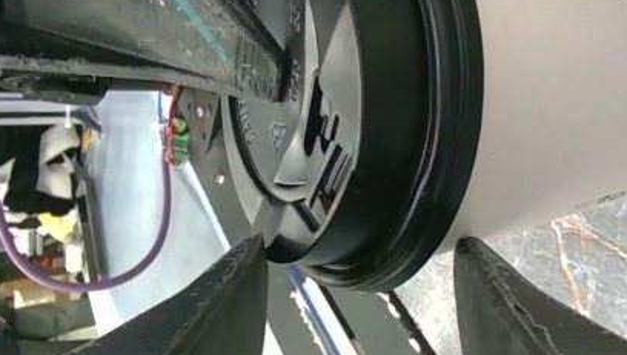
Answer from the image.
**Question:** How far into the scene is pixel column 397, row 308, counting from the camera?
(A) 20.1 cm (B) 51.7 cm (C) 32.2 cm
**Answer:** C

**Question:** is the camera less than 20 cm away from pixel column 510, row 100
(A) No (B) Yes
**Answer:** B

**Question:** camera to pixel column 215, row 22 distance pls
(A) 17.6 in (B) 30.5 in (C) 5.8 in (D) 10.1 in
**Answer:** C

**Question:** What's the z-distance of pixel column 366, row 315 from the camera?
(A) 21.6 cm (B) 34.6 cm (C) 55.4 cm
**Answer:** B

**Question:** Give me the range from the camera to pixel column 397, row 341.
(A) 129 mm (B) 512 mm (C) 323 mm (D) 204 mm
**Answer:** C

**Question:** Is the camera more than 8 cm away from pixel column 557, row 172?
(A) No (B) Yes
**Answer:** B

